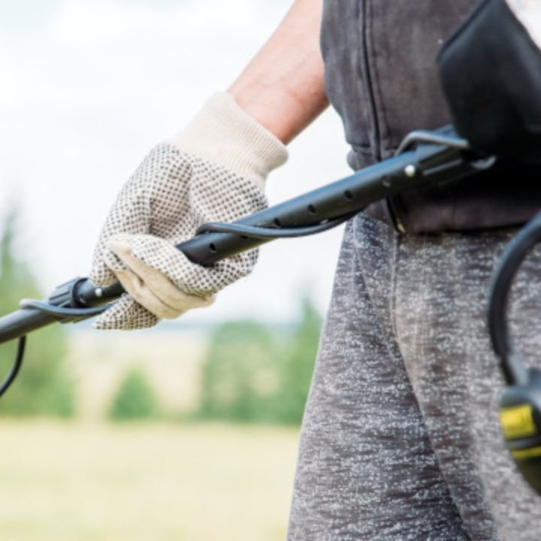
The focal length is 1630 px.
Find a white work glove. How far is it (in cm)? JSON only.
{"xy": [176, 213], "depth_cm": 104.2}
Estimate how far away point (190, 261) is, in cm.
100.3
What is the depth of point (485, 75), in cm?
81.0
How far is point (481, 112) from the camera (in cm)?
81.8
